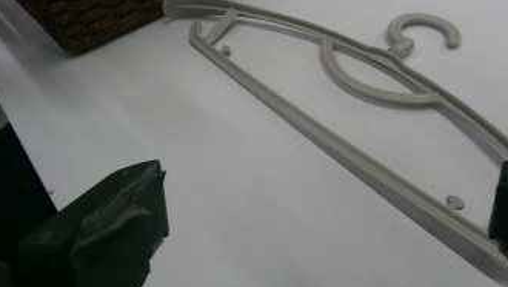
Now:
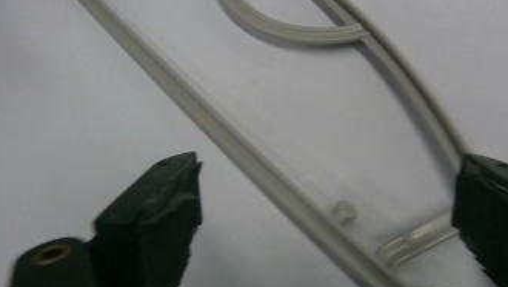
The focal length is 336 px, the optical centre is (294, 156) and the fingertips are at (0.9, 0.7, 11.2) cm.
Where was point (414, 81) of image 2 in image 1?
[485, 126]
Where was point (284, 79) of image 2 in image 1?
[385, 124]
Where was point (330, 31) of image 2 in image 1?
[416, 95]
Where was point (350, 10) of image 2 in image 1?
[428, 83]
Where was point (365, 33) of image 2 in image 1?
[442, 98]
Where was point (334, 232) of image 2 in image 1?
[451, 215]
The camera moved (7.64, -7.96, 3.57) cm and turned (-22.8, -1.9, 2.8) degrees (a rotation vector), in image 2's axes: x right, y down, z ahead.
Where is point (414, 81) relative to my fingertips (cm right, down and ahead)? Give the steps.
In image 1: (485, 126)
Lens distortion: small
Without the rotation = (485, 126) rotated by (22.8, 1.9, -2.8) degrees = (522, -36)
Parallax in y = -36 − 81 = -117 px
Pixels from centre = -36 − 156 = -192 px
Depth = (focal length × move down − pixels from centre × move ahead) / parallax = (336 × (-7.96) − (-192) × 3.57) / (-117) = (-2674.56 − (-685.44)) / (-117) = -1989.12 / (-117) = 17.0 cm
Right of the camera = (x − centre x) × depth / focal length = (414 − 294) × 17.0 / 336 = 6.1 cm
Down from the camera = (y − centre y) × depth / focal length = (81 − 156) × 17.0 / 336 = -3.8 cm
From the fingertips = (right, down, depth) − fingertips = (6.1, -3.8, 17.0) − (0.9, 0.7, 11.2) = (5.2, -4.5, 5.8) cm
Between the fingers? no
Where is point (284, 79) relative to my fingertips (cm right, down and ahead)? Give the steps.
In image 1: (385, 124)
Lens distortion: small
Without the rotation = (385, 124) rotated by (22.8, 1.9, -2.8) degrees = (405, -31)
Parallax in x = 405 − 284 = 121 px
Pixels from centre = 405 − 294 = 111 px
Depth = (focal length × move right − pixels from centre × move ahead) / parallax = (336 × 7.64 − 111 × 3.57) / 121 = (2567.04 − 396.27) / 121 = 2170.77 / 121 = 17.9 cm
Right of the camera = (x − centre x) × depth / focal length = (284 − 294) × 17.9 / 336 = -0.5 cm
Down from the camera = (y − centre y) × depth / focal length = (79 − 156) × 17.9 / 336 = -4.1 cm
From the fingertips = (right, down, depth) − fingertips = (-0.5, -4.1, 17.9) − (0.9, 0.7, 11.2) = (-1.4, -4.8, 6.7) cm
Between the fingers? no
